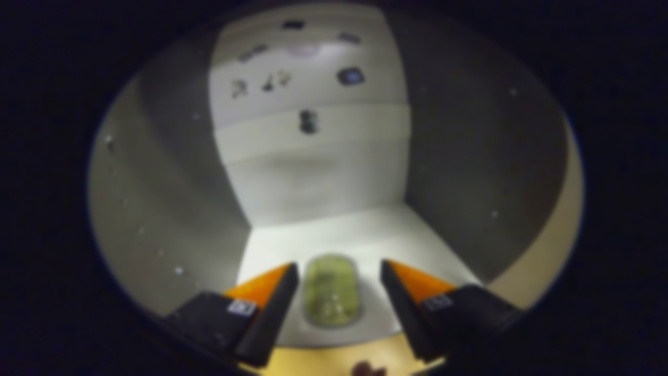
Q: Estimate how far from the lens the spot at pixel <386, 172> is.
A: Depth: 12.9 inches.
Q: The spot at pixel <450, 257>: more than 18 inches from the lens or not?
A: No
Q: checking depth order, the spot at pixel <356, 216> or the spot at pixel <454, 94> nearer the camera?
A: Pretty sure it's the spot at pixel <454, 94>.
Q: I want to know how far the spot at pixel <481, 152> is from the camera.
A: Somewhere near 5.5 inches.
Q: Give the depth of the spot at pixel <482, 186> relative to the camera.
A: Depth: 6.0 inches.
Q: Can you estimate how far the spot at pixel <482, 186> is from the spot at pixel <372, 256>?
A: Just about 7.5 inches.
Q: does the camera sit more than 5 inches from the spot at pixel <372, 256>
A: Yes
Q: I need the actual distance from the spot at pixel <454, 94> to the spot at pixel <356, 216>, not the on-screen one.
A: I'd say 11.7 inches.
